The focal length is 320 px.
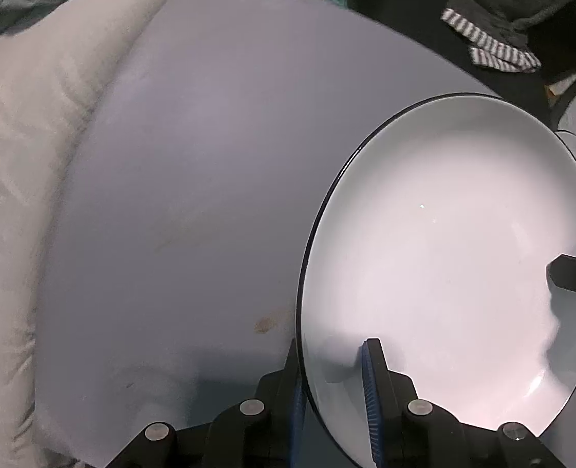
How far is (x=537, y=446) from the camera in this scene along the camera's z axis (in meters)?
0.043

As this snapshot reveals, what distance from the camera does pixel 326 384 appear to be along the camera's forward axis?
0.341ft

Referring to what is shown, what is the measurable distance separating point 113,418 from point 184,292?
97 mm

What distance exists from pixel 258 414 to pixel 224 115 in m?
0.155

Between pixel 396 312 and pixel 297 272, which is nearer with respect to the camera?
pixel 396 312

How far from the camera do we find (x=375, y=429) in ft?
0.228

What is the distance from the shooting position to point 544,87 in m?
0.502

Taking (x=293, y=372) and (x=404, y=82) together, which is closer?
(x=293, y=372)

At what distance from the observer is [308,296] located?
0.105 m

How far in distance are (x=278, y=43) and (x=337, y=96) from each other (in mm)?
54

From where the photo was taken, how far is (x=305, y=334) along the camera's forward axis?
10.3 centimetres

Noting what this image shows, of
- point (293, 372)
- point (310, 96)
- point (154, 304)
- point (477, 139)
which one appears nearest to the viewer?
point (293, 372)

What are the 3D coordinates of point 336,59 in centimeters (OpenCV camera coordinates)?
(2.8, -11.7, 18.6)

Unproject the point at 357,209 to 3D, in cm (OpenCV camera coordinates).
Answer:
(2.6, -0.9, 11.4)

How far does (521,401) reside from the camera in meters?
0.119

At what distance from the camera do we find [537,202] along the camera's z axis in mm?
126

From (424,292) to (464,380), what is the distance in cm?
5.4

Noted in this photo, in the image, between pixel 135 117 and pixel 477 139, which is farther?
pixel 135 117

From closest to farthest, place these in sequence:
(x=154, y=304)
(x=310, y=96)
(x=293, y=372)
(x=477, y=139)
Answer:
1. (x=293, y=372)
2. (x=477, y=139)
3. (x=154, y=304)
4. (x=310, y=96)

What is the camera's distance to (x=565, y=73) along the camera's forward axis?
48.1 cm

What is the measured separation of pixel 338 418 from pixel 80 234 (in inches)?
6.43

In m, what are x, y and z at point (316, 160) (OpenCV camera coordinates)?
(0.016, -0.043, 0.179)

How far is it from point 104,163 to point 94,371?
120 mm
